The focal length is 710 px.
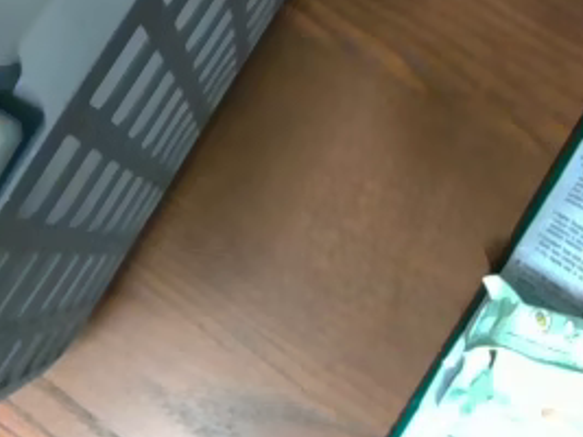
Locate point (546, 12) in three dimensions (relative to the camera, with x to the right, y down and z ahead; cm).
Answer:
(15.2, -12.2, 40.7)

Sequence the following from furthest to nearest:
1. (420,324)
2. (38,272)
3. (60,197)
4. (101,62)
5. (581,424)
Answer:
(420,324), (581,424), (38,272), (60,197), (101,62)

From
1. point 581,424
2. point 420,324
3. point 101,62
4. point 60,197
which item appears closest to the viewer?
point 101,62

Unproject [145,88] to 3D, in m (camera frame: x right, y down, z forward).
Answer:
(-0.047, -0.042, 0.226)

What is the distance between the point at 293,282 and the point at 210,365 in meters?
0.063

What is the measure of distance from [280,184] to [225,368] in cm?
10.5

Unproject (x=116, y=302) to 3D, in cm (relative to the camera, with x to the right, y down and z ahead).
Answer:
(-9.7, 4.6, 40.1)

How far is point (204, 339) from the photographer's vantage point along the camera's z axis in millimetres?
397

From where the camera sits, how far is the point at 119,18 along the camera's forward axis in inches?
5.48

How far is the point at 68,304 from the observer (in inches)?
11.99

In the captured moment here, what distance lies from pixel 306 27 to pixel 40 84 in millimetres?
293

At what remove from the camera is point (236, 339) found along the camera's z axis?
39.6 centimetres

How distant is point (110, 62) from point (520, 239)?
29.1 cm

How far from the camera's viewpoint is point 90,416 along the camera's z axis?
1.300 ft

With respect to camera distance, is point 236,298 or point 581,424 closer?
point 581,424

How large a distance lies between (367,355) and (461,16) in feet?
0.664

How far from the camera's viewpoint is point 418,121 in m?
0.404

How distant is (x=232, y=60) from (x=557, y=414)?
230mm

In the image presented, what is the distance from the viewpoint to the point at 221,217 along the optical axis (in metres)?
0.404

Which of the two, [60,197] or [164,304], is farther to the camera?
[164,304]

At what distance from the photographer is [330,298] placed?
396mm

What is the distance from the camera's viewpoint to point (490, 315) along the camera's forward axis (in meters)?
0.362
